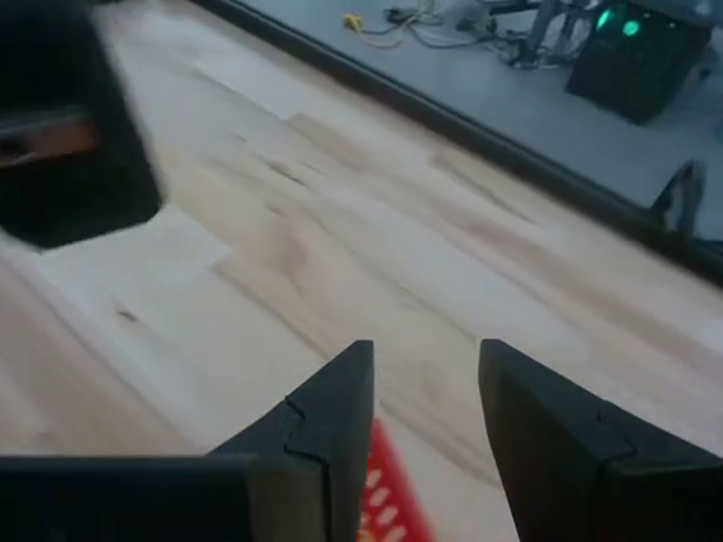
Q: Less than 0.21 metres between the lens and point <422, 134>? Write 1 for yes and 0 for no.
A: 0
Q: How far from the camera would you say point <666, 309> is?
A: Point <666, 309> sits about 0.325 metres away.
